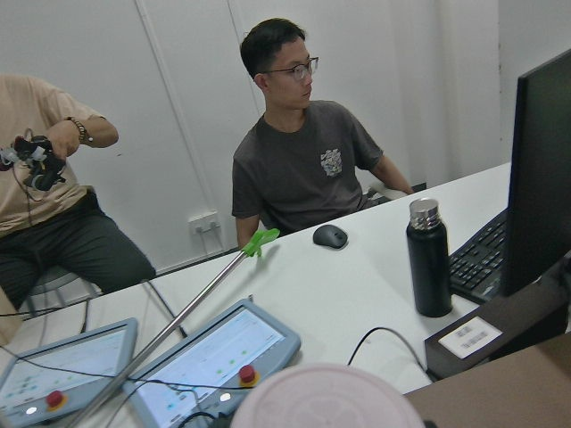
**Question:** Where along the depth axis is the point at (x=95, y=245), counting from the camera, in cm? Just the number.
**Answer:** 135.2

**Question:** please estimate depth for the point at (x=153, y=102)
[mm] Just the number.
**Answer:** 2110

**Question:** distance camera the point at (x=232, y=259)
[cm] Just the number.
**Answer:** 109.1

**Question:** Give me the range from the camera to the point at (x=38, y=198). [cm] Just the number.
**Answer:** 134.7

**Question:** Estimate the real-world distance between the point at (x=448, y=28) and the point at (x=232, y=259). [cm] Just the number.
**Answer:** 149.5

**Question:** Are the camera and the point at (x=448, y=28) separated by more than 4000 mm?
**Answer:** no

